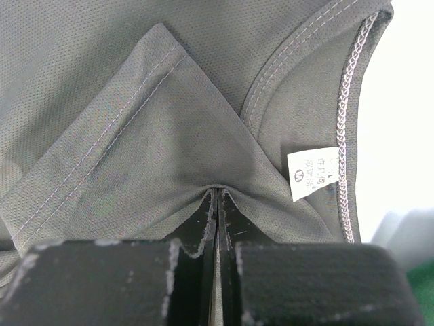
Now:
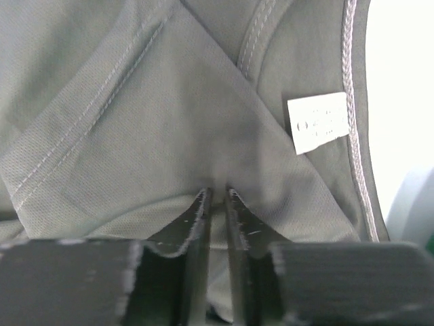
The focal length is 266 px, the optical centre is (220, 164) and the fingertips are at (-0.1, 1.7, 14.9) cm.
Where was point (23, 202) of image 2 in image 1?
[25, 243]
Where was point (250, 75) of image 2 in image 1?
[252, 124]
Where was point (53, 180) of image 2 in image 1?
[56, 220]
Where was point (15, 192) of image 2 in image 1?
[17, 233]
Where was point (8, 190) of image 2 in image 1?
[9, 231]
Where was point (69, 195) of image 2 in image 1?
[72, 234]
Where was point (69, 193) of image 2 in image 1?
[72, 232]
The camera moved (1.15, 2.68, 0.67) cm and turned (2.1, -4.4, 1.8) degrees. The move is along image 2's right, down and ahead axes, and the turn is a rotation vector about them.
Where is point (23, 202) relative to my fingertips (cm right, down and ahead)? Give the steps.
Same point in image 1: (25, 243)
Lens distortion: small
Without the rotation = (25, 243) rotated by (-2.1, 4.4, -1.8) degrees = (55, 255)
Shift in y = 255 - 202 = 53 px
Pixels from centre = 255 - 164 = 91 px
Depth = (focal length * move down - pixels from centre * move ahead) / shift = (266 * 2.68 - 91 * 0.67) / 53 = (712.88 - 60.97) / 53 = 651.91 / 53 = 12.3 cm
Right of the camera = (x - centre x) * depth / focal length = (23 - 220) * 12.3 / 266 = -9.1 cm
Down from the camera = (y - centre y) * depth / focal length = (202 - 164) * 12.3 / 266 = 1.8 cm
Offset = (right, down, depth) - fingertips = (-9.1, 1.8, 12.3) - (-0.1, 1.7, 14.9) = (-9.0, 0.1, -2.6) cm
If I closed now, would that point be between the fingertips? no
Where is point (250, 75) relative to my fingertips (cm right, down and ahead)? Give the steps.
Same point in image 1: (252, 124)
Lens distortion: small
Without the rotation = (252, 124) rotated by (-2.1, 4.4, -1.8) degrees = (272, 132)
Shift in y = 132 - 75 = 57 px
Pixels from centre = 132 - 164 = -32 px
Depth = (focal length * move down - pixels from centre * move ahead) / shift = (266 * 2.68 - (-32) * 0.67) / 57 = (712.88 - (-21.44)) / 57 = 734.32 / 57 = 12.9 cm
Right of the camera = (x - centre x) * depth / focal length = (250 - 220) * 12.9 / 266 = 1.5 cm
Down from the camera = (y - centre y) * depth / focal length = (75 - 164) * 12.9 / 266 = -4.3 cm
Offset = (right, down, depth) - fingertips = (1.5, -4.3, 12.9) - (-0.1, 1.7, 14.9) = (1.6, -6.0, -2.0) cm
If I closed now, would that point be between the fingertips? no
